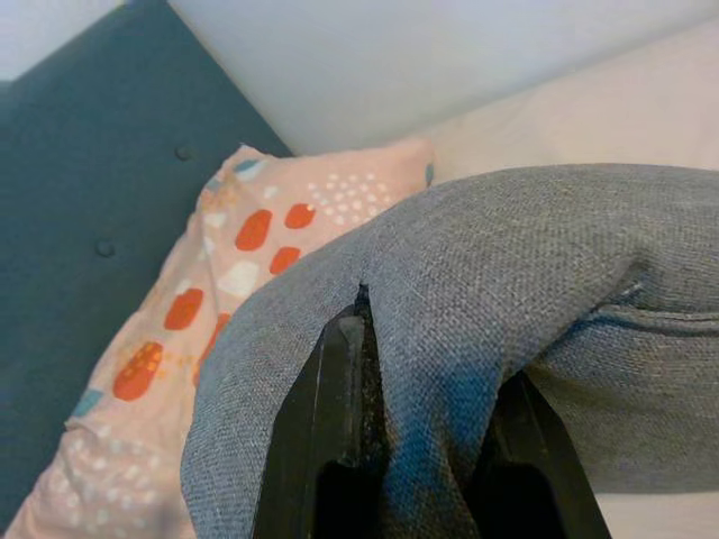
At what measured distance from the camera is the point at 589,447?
103 mm

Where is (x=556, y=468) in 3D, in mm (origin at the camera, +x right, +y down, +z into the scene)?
(26, 28, 61)

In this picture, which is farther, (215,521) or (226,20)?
(226,20)

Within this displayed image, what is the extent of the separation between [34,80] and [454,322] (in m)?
0.72

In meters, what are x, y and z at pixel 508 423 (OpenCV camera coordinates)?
(0.022, 0.024, 0.068)

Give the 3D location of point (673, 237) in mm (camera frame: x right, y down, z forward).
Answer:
(55, -5, 81)

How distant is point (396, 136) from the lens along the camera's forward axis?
88.4 centimetres

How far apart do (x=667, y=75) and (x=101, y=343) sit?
2.652 feet

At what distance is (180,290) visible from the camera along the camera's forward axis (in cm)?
59.3

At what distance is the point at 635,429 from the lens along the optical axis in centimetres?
9.6

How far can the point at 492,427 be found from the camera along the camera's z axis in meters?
0.07

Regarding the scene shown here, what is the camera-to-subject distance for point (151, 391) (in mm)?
511

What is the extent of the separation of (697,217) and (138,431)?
0.54m

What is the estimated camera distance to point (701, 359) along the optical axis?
0.08 m

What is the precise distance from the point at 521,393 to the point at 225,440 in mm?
68

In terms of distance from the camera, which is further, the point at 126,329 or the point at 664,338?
the point at 126,329

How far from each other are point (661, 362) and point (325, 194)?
56.8 centimetres

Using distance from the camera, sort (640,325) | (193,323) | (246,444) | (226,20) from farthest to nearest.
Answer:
(226,20)
(193,323)
(246,444)
(640,325)

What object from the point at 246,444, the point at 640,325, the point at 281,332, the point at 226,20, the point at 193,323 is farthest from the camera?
the point at 226,20

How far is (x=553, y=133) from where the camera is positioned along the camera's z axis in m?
0.64

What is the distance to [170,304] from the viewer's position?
23.03 inches

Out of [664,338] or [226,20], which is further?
[226,20]
